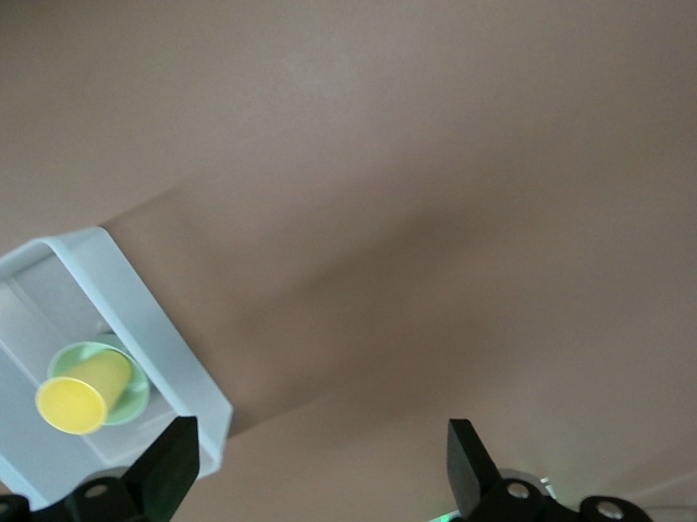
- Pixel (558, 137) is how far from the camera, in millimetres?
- 476 mm
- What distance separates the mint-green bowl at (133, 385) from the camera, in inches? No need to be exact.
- 22 in
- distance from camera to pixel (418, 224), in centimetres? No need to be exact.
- 51 cm
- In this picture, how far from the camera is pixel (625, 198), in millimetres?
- 498 mm
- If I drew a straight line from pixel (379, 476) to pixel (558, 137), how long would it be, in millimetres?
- 521 mm
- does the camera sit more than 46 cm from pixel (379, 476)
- yes
